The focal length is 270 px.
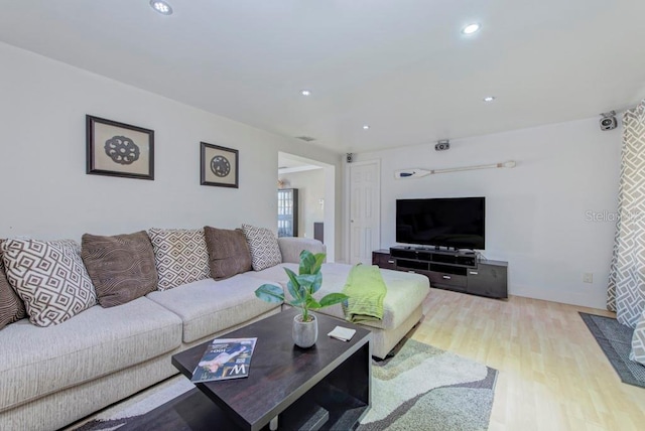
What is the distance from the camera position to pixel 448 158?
4051 millimetres

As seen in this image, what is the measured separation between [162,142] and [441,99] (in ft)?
8.96

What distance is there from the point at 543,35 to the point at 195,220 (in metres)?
3.21

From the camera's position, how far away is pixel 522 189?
3.50 m

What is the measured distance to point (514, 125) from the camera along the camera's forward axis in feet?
10.9

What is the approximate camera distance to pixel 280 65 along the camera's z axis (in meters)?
2.02

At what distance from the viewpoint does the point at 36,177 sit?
1.92 m

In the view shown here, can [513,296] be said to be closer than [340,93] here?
No

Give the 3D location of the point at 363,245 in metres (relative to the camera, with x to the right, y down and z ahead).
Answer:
(0.76, 0.55, 5.01)

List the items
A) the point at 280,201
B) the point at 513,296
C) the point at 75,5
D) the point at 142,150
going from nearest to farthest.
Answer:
the point at 75,5 < the point at 142,150 < the point at 513,296 < the point at 280,201

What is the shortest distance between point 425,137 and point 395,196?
1.10 m

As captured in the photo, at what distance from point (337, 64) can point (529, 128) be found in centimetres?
291

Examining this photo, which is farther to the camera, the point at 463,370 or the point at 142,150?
the point at 142,150

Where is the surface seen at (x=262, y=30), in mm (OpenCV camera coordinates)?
(-364, -1123, 1632)

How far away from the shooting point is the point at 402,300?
6.57 feet

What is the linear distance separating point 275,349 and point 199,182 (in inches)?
87.8

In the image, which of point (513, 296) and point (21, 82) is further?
point (513, 296)

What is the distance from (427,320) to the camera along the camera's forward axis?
2660 millimetres

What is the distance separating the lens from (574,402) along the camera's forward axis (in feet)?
5.02

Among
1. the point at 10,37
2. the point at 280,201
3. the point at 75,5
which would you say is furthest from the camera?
the point at 280,201

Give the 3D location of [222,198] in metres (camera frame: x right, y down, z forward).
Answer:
(-1.17, -0.19, 3.14)

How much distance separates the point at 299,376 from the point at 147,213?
2.20 metres

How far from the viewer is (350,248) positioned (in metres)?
5.19
